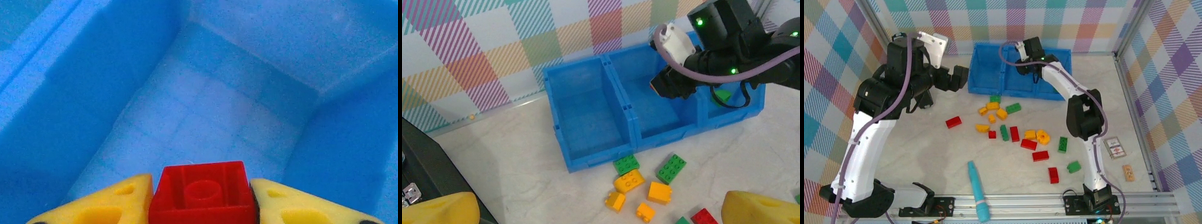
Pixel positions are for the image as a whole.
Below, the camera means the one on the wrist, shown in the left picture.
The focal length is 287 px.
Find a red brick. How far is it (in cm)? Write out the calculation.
Position in the image: (202, 204)
Edge pixels: (149, 210), (256, 210)
Apparent size = 256 − 149 = 107 px
Actual size ≈ 2.7 cm
Depth = focal length × actual size ÷ apparent size = 287 × 2.7 ÷ 107 = 7.2 cm
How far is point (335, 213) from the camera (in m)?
0.066
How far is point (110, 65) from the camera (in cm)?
15.7
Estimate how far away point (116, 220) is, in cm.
7.0
